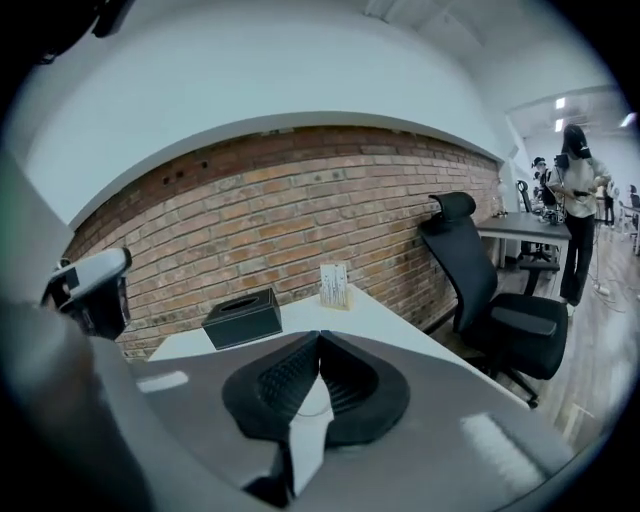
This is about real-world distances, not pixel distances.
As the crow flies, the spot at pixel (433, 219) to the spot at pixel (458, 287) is 38.3 cm.
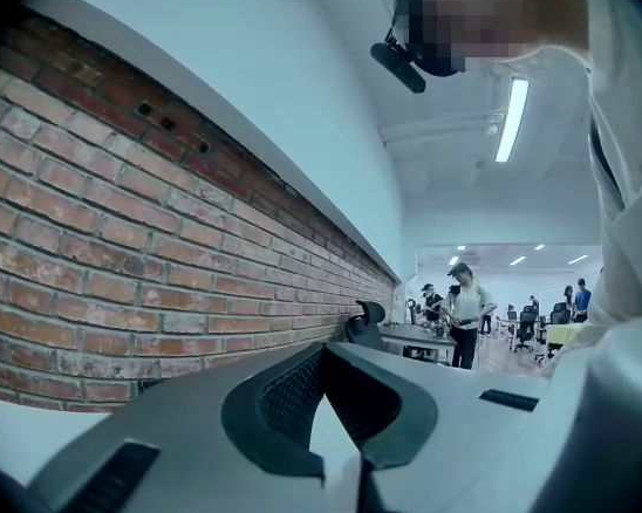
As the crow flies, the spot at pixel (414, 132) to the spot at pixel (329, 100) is 134.7 cm.
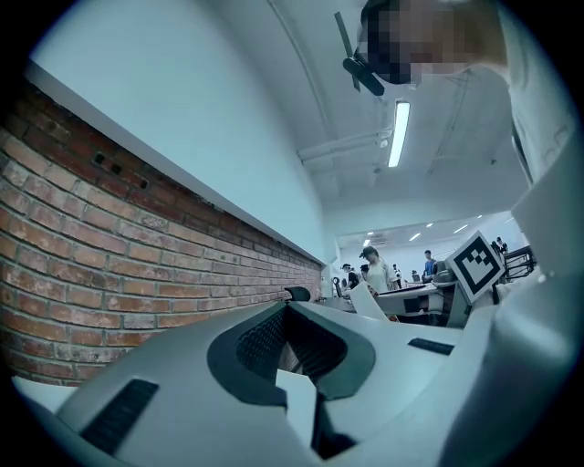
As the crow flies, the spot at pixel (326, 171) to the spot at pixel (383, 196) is 159.3 cm.
